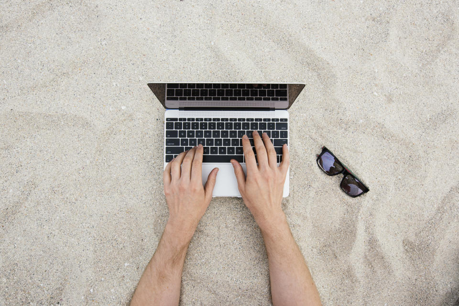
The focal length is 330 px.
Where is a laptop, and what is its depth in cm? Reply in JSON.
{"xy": [224, 123], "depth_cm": 72.9}
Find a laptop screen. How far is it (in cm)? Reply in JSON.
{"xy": [225, 95], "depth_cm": 73.2}
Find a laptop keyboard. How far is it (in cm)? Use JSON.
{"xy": [222, 136], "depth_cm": 72.8}
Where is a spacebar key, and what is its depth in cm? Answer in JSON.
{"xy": [221, 158], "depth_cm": 72.6}
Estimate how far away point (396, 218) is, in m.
0.79
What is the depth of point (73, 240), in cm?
77.7
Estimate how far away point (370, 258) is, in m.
0.78
